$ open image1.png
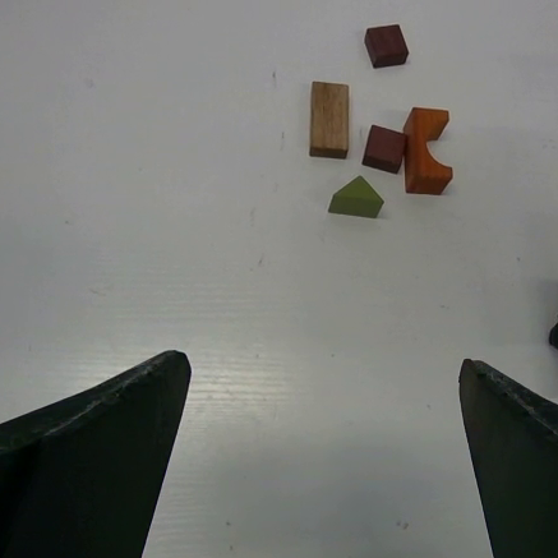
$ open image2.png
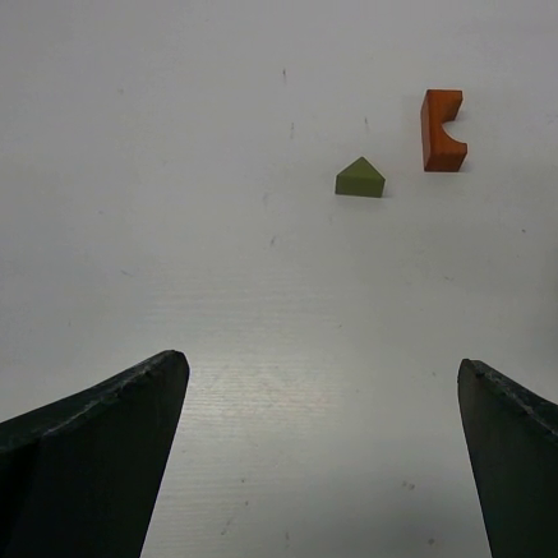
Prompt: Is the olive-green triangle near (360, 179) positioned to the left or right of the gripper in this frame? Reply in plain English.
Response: My answer: right.

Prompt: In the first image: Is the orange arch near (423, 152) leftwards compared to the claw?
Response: Nope

